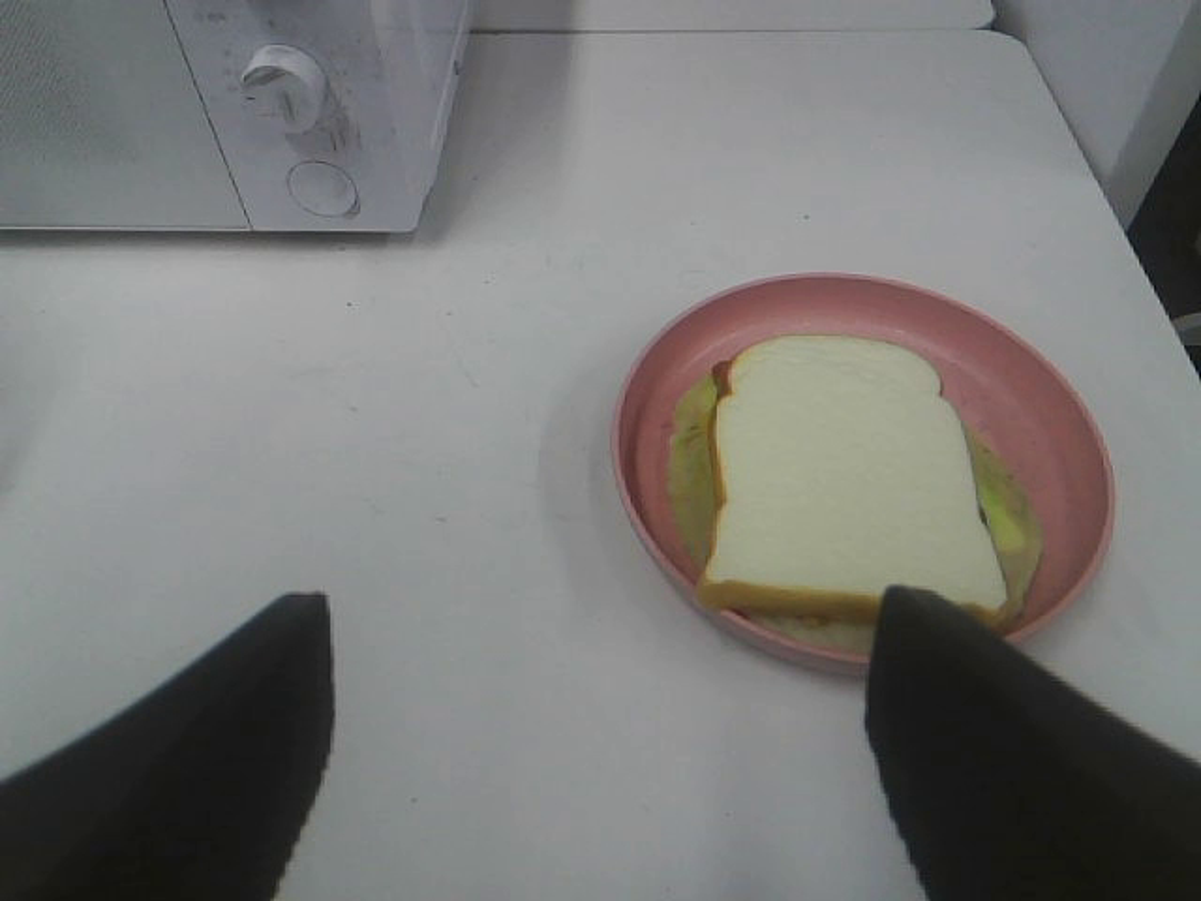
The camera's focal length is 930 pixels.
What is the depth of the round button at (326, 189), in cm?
49.3
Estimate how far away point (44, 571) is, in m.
0.403
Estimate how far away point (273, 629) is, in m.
0.102
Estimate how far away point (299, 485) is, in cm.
42.9
